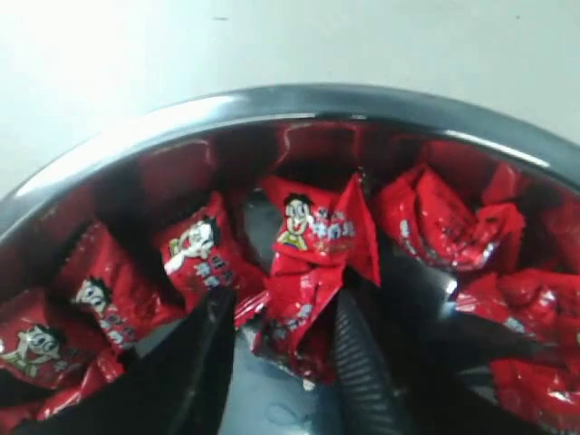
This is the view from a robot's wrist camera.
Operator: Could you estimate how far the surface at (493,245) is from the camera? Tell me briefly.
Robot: That's 4.3 inches.
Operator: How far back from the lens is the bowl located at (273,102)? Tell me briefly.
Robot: I'd say 3.8 inches.
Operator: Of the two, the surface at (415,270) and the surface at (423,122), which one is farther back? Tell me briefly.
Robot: The surface at (415,270), it's more distant.
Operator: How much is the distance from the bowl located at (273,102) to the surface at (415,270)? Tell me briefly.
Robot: approx 2.6 inches
